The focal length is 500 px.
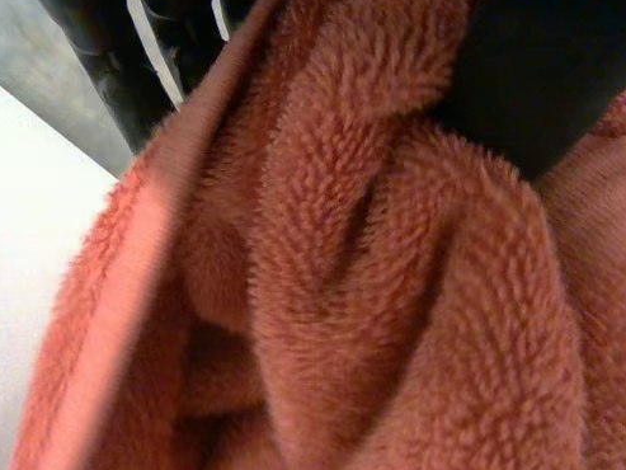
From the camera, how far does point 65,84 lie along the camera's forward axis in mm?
447

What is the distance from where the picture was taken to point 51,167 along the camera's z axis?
1.332ft

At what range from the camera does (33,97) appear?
0.446 m

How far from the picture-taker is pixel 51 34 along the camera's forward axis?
43.5cm
